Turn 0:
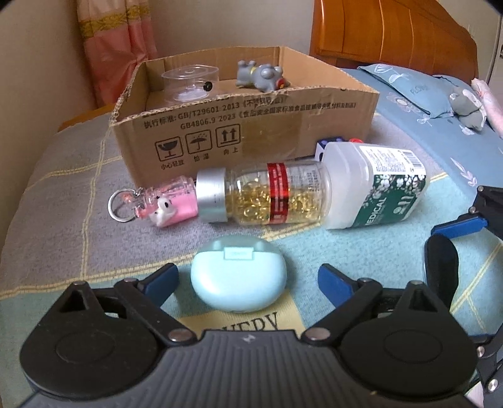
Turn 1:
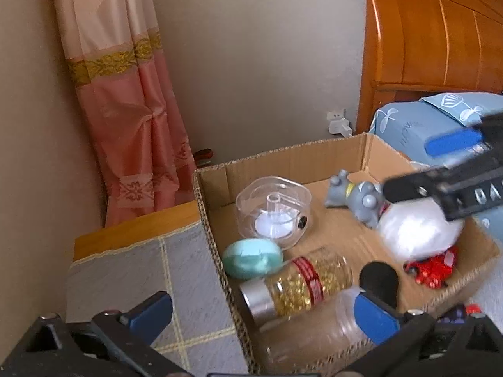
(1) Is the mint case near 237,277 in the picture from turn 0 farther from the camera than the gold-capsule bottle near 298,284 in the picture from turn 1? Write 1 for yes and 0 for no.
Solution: 0
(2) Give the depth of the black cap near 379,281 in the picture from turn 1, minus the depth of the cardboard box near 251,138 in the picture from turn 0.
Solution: 2.6 in.
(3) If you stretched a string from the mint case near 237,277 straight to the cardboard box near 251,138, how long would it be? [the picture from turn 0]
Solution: ~4.5 in.
